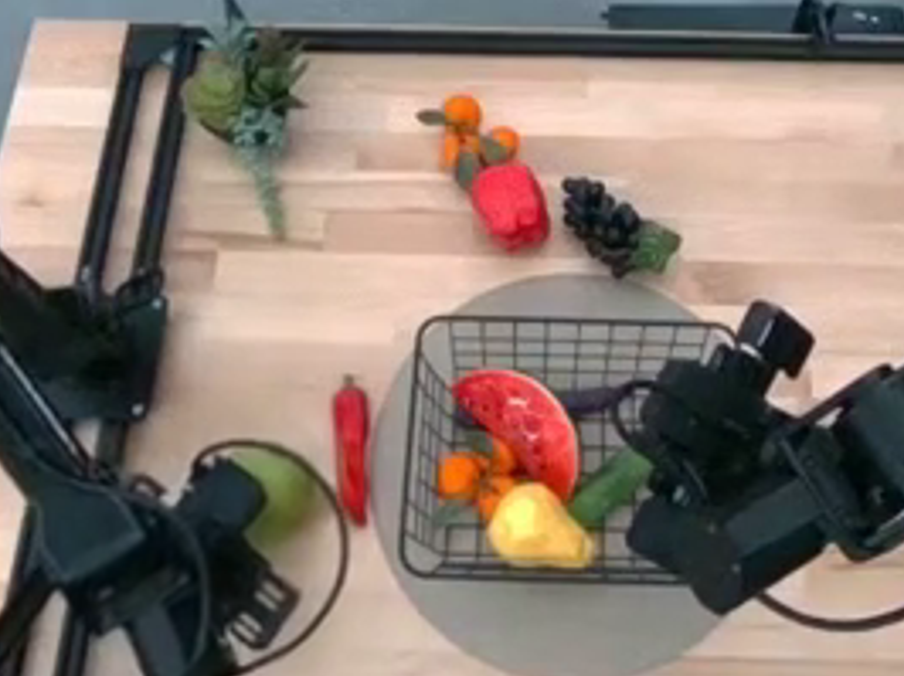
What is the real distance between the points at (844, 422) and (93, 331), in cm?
63.5
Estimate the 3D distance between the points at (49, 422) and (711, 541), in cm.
42.7
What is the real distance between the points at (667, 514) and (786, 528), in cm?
12.8
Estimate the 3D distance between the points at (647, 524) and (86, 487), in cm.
36.5
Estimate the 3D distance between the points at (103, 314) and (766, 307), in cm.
57.4
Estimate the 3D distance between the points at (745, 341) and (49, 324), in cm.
55.4
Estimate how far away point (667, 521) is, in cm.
67.9
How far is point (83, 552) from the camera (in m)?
0.709
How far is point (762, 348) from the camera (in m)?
0.705
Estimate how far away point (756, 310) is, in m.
0.716
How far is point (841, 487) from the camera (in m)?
0.578
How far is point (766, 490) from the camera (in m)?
0.588
